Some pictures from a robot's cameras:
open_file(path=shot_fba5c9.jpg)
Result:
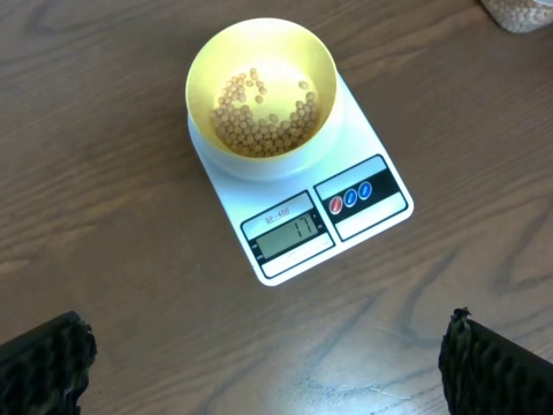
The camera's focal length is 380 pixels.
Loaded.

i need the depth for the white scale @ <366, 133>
13.3 in.
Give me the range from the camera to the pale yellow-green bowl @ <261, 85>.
12.9 in.
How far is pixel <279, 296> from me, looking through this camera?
13.2 in.
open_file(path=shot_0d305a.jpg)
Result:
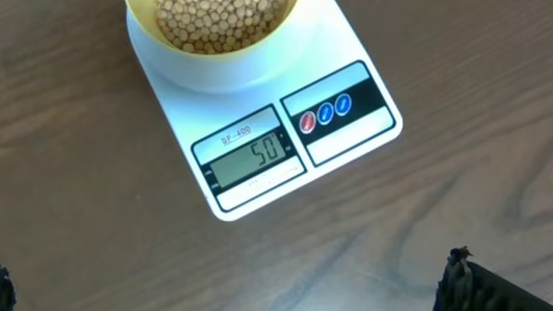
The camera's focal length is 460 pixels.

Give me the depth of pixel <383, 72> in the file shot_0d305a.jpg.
14.1 in.
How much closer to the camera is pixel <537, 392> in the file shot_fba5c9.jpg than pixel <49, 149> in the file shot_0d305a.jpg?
10.9 in.
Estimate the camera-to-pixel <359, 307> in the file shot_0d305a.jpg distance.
13.1 in.
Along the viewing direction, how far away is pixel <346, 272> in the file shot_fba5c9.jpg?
13.2 in.
